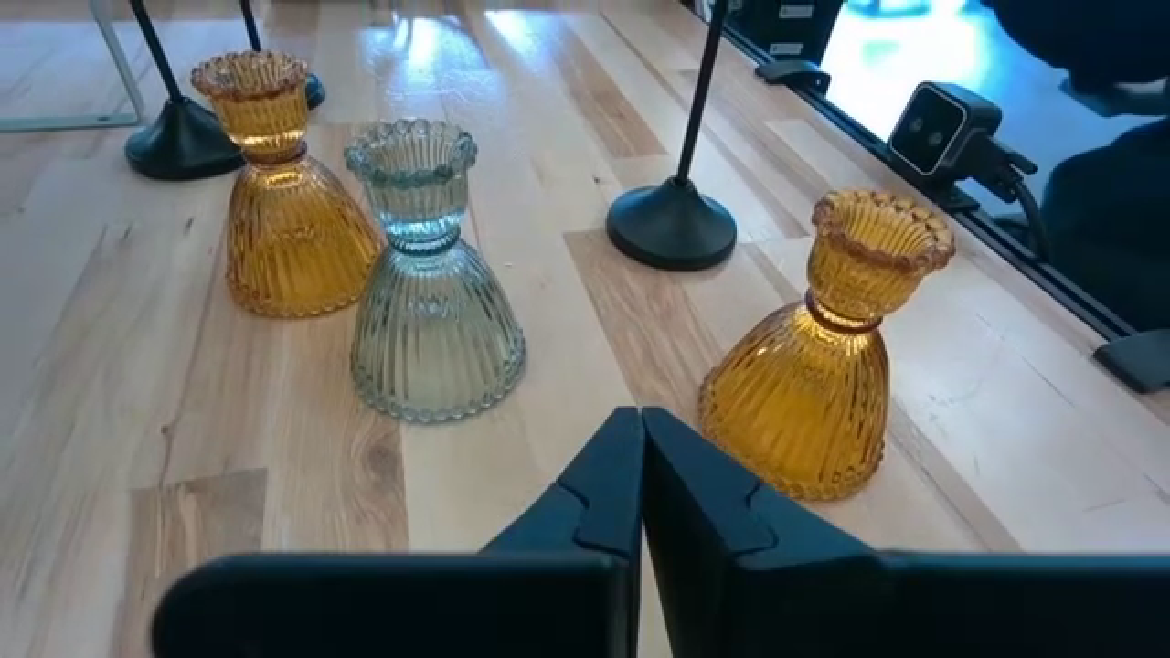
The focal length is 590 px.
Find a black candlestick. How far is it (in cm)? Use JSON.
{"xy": [668, 225], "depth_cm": 31.6}
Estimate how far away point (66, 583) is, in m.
0.178
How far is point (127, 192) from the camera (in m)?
0.322
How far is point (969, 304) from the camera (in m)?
0.307
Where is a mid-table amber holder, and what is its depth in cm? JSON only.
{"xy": [302, 236], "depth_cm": 25.5}
